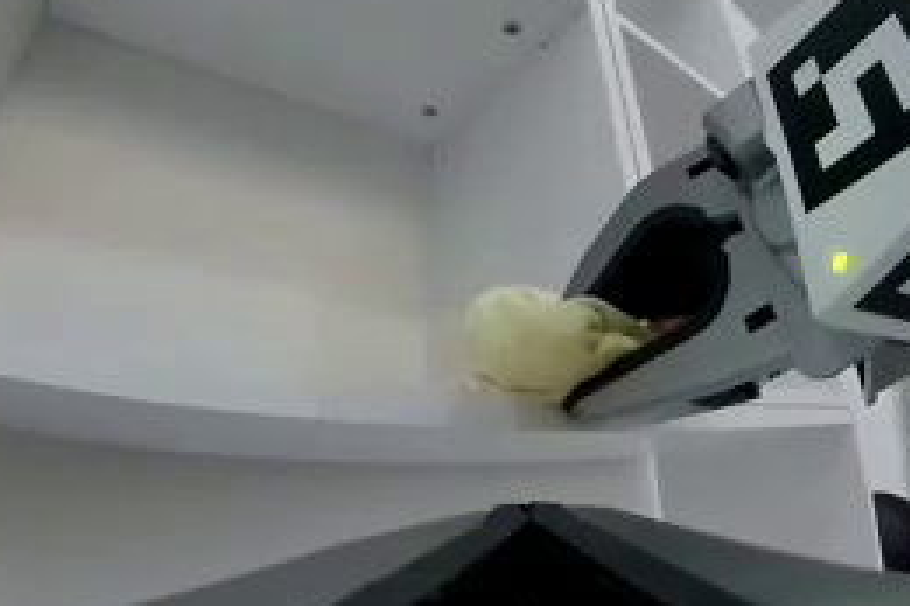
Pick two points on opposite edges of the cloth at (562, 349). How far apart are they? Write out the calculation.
Actual size: about 4.6 cm
Edges: (547, 403), (578, 296)
Apparent size = sqrt((578 - 547)^2 + (403 - 296)^2) = 111 px
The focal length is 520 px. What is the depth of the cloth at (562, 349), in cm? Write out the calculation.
Distance = focal length * actual size / apparent size = 520 * 4.6 / 111 = 21.5 cm
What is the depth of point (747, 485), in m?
0.495
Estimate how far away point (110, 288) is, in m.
0.315
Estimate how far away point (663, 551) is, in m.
0.083
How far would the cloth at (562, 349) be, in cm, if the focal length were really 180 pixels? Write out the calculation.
Distance = focal length * actual size / apparent size = 180 * 4.6 / 111 = 7.5 cm
